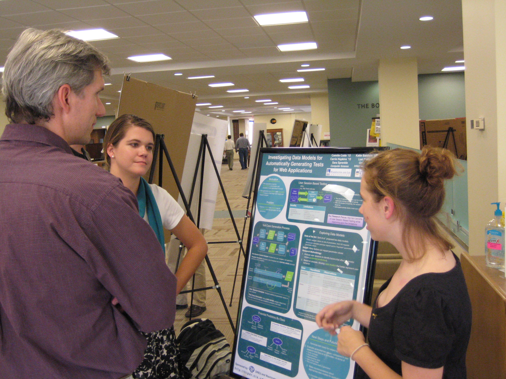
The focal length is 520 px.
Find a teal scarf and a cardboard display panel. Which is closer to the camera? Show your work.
Teal scarf: at (151, 210), depth ≈ 228.5 cm
Cardboard display panel: at (162, 121), depth ≈ 271.9 cm
Comparison: 228.5 < 271.9
Closer to the camera: teal scarf
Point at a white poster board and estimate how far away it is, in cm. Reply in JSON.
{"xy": [210, 174], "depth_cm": 319.8}
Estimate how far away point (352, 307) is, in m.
1.872
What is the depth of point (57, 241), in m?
1.494
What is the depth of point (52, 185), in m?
1.482
